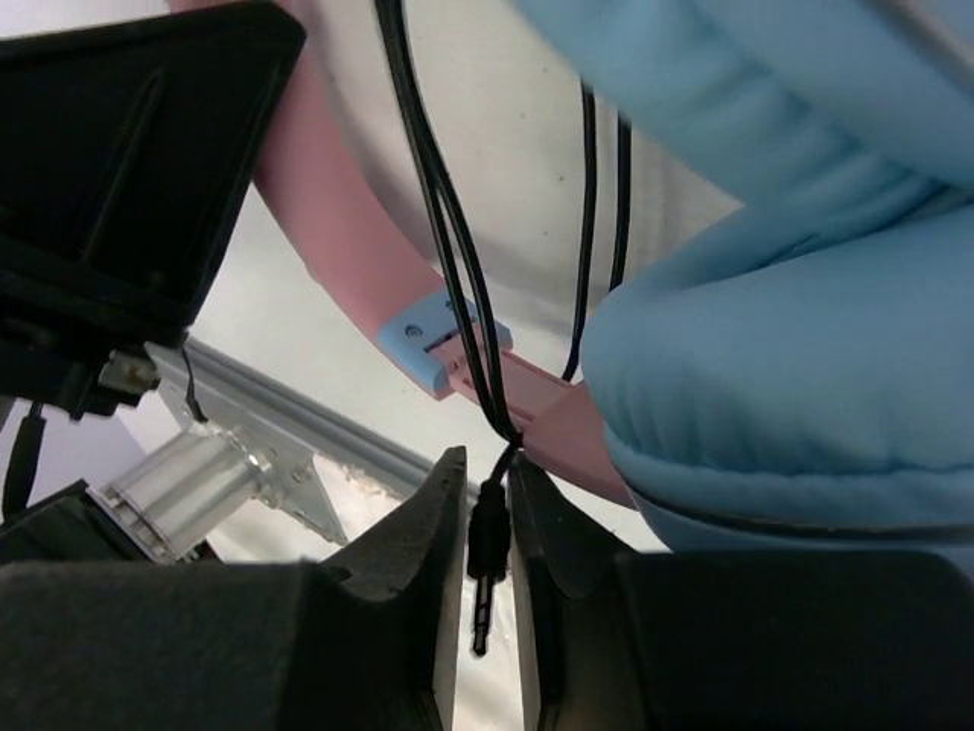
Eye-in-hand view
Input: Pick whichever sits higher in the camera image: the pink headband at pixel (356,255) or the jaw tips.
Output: The pink headband at pixel (356,255)
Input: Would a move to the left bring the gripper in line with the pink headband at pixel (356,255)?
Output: Yes
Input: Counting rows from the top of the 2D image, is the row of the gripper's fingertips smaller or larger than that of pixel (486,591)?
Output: Smaller
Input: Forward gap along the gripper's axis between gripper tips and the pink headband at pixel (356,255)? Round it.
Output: 5 centimeters
